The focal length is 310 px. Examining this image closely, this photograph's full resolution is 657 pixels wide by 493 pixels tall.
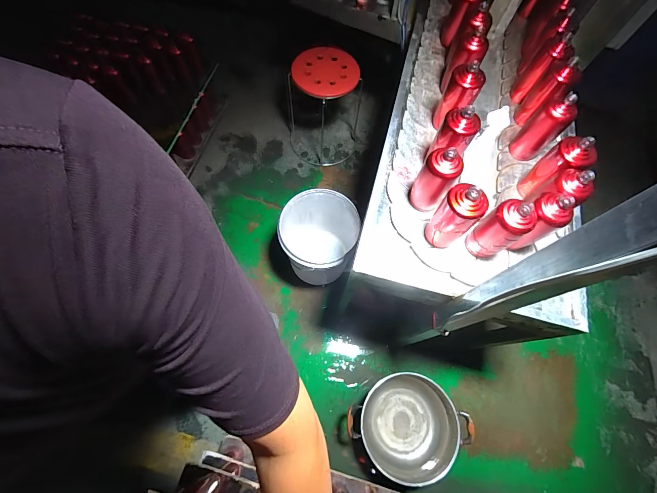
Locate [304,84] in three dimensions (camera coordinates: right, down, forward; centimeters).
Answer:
(-10.7, -73.8, 141.3)

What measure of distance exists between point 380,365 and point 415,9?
1389mm

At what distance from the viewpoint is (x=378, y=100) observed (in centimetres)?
170.5

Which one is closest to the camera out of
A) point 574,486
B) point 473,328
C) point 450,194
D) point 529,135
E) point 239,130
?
point 450,194

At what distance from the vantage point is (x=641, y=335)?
1.42 meters

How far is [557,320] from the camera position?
708 millimetres

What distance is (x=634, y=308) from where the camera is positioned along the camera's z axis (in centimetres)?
146.1

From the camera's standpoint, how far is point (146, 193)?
142mm

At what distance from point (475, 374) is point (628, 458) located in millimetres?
686

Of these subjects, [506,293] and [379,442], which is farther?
[379,442]

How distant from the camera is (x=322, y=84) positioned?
1382mm

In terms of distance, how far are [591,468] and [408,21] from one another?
188.1 centimetres

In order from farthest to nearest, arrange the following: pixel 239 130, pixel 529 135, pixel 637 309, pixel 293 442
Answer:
1. pixel 239 130
2. pixel 637 309
3. pixel 529 135
4. pixel 293 442

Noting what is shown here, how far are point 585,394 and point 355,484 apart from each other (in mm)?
1057

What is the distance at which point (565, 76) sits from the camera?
0.81 m

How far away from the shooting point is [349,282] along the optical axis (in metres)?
1.12

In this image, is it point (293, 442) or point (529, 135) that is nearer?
point (293, 442)

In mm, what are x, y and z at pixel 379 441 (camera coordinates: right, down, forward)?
(182, 697, 1109)

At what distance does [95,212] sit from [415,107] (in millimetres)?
1008

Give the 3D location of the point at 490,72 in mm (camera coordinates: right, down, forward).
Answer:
(534, -574, 1025)

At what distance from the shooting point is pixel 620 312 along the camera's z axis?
1.47 m

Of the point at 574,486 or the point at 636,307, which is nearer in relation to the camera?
the point at 574,486

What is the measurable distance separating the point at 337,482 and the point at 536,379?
2.868ft
